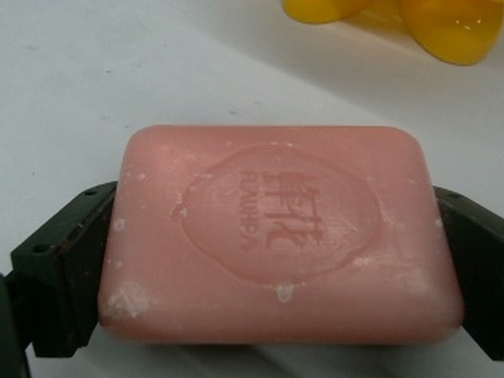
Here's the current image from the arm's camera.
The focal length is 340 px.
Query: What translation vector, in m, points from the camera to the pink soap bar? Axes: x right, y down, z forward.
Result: [0.008, 0.011, 0.070]
